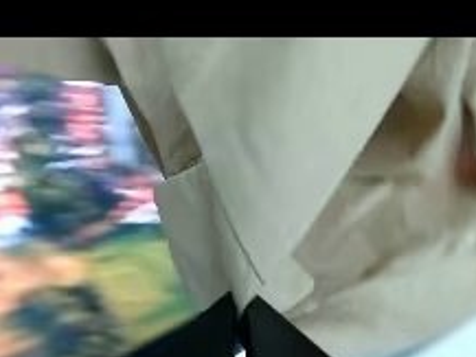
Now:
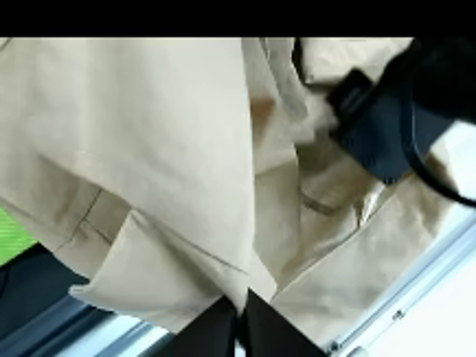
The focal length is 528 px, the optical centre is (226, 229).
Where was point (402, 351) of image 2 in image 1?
out of view
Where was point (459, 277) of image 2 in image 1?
out of view
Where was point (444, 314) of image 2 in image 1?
out of view
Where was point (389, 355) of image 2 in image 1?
out of view
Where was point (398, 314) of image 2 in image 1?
out of view
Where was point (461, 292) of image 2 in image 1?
out of view
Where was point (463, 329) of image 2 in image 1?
out of view
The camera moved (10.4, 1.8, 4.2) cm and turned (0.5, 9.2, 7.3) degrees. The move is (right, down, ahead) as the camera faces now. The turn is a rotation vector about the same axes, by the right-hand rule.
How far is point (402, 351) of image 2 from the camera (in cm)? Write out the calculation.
In image 1: out of view, so can't triangulate
Depth ~ 39.4 cm
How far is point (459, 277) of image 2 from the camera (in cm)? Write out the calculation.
In image 1: out of view, so can't triangulate
Depth ~ 42.1 cm
